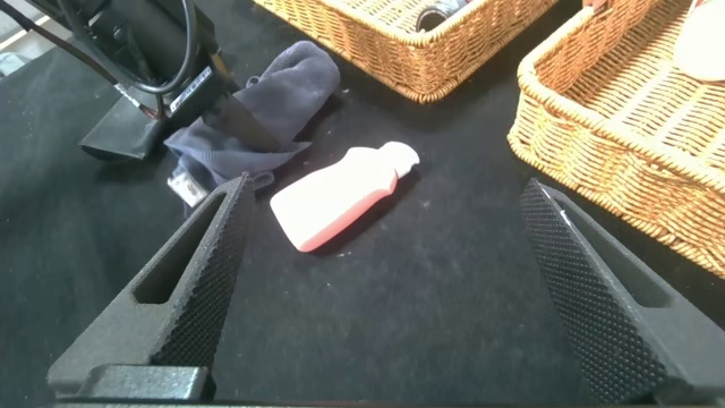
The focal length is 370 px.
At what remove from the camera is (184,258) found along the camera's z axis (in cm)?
9.0

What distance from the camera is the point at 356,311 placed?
25.1 cm

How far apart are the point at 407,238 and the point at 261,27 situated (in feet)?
1.148

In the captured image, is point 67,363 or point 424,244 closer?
point 67,363

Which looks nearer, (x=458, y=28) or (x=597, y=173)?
(x=597, y=173)

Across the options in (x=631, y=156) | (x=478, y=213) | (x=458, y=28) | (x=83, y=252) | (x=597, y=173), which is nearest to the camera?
(x=631, y=156)

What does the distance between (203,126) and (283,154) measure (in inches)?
2.73

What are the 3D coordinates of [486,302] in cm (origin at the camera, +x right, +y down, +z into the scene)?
(8.1, 6.0, 23.6)

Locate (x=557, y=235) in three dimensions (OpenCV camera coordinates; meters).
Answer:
(0.056, 0.008, 0.103)

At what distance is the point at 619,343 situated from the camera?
3.03 inches

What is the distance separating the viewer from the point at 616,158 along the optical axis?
213 millimetres

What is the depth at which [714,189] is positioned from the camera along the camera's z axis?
17.7 centimetres

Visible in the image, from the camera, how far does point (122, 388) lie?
60 millimetres

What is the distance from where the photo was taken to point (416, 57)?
0.296m

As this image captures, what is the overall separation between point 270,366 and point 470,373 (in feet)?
0.423

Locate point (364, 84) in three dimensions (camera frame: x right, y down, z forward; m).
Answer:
(0.004, -0.122, 0.363)

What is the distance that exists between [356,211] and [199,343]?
0.199 meters

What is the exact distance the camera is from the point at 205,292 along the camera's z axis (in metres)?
0.086

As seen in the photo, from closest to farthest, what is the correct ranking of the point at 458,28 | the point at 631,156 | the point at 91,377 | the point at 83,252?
the point at 91,377, the point at 631,156, the point at 458,28, the point at 83,252

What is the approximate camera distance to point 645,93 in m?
0.282

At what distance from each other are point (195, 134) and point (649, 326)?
31.4 centimetres

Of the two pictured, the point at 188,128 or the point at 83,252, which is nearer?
the point at 188,128
